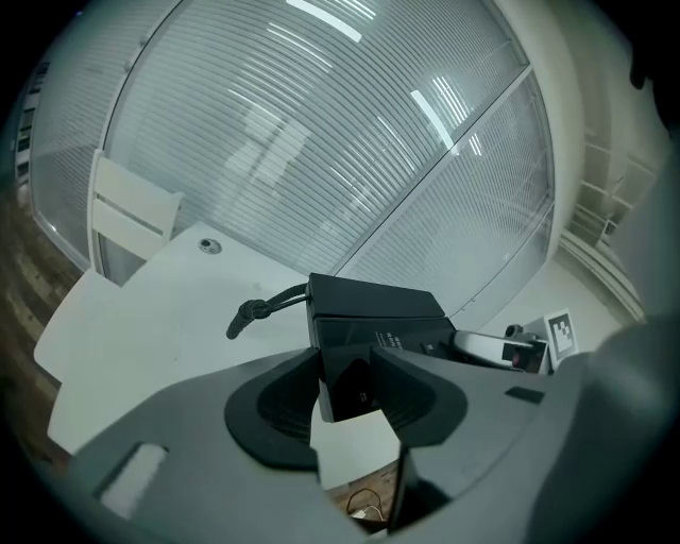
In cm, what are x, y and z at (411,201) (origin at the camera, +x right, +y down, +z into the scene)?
(24.2, -24.0, 49.8)

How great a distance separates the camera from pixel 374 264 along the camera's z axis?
0.670m

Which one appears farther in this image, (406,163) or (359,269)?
(359,269)

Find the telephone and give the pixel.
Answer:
(372, 313)

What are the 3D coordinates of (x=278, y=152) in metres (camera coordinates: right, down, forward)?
(-0.173, -0.332, 0.371)

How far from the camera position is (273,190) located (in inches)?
16.98

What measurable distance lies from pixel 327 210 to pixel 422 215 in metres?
0.367

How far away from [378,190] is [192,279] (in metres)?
0.577

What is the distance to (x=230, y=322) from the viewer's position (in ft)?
0.914

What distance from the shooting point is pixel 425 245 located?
0.657 metres

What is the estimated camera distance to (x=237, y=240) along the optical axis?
1.603ft

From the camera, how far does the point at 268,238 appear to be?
517mm

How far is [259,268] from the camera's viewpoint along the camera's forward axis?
451 mm

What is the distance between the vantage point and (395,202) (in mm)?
530

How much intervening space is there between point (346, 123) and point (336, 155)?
9.8 centimetres

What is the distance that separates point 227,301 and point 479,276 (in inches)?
51.44

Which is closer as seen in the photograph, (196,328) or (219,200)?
(196,328)

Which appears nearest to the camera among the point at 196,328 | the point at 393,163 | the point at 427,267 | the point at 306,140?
the point at 196,328
